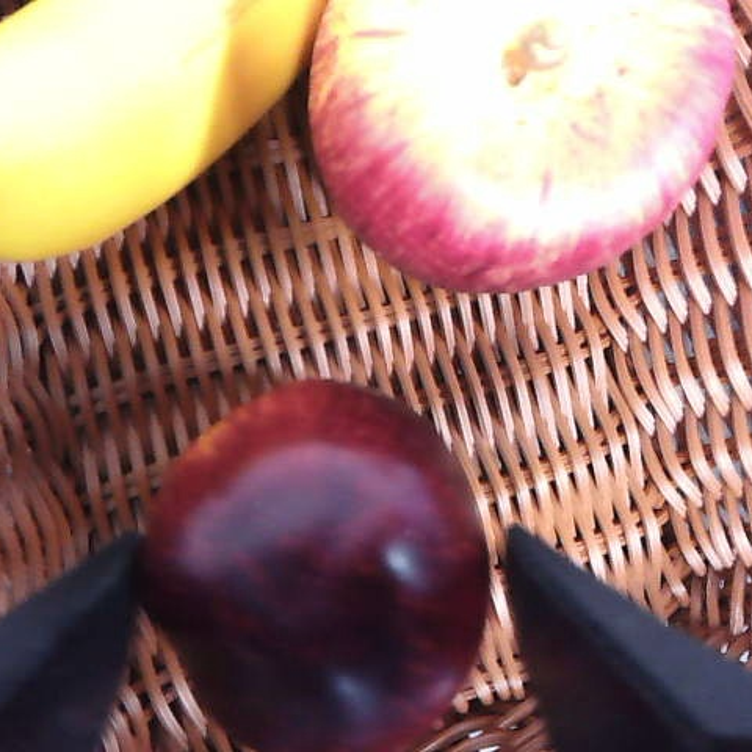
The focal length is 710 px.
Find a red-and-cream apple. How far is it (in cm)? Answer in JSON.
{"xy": [525, 132], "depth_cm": 10.7}
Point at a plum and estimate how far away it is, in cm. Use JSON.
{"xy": [317, 572], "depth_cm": 10.0}
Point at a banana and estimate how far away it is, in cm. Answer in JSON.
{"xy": [65, 127], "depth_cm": 10.8}
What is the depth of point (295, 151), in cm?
16.8
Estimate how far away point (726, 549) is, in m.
0.162
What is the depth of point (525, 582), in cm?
10.6
